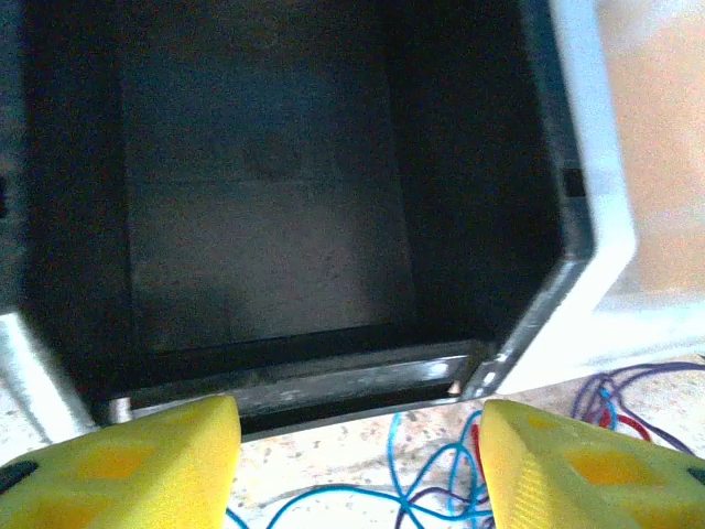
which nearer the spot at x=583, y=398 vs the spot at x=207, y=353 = spot at x=207, y=353
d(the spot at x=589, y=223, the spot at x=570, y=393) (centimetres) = 11.6
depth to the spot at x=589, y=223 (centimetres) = 9.8
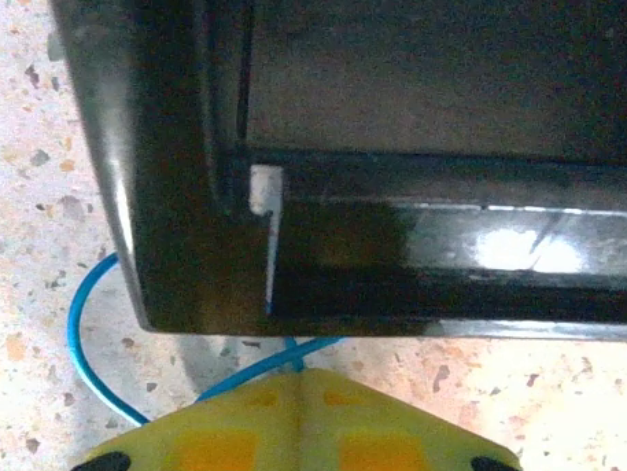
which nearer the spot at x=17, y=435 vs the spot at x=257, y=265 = spot at x=257, y=265
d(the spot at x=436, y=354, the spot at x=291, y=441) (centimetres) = 4.0
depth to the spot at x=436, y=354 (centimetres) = 9.9
